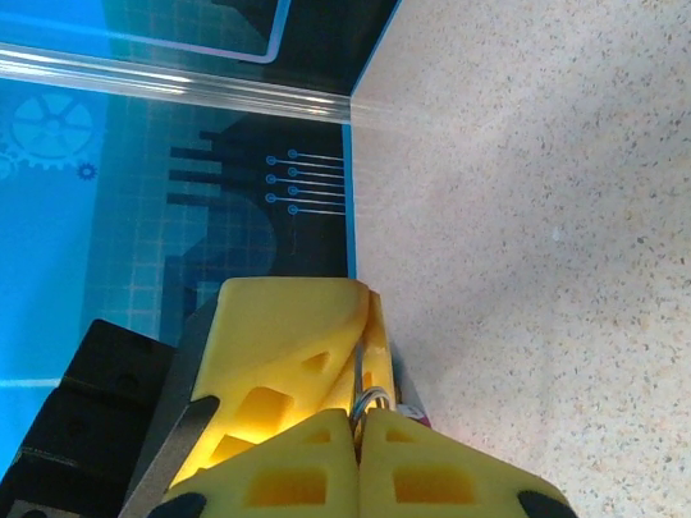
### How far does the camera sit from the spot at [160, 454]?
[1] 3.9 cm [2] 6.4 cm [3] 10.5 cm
[3] 10.5 cm

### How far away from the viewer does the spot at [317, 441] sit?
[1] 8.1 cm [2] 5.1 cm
[1] 8.1 cm

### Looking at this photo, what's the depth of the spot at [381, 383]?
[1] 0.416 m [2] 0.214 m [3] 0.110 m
[3] 0.110 m

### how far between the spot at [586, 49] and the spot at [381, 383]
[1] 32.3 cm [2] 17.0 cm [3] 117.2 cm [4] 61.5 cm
[1] 32.3 cm

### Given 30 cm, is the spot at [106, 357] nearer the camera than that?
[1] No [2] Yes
[2] Yes

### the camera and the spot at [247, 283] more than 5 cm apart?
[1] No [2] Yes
[2] Yes

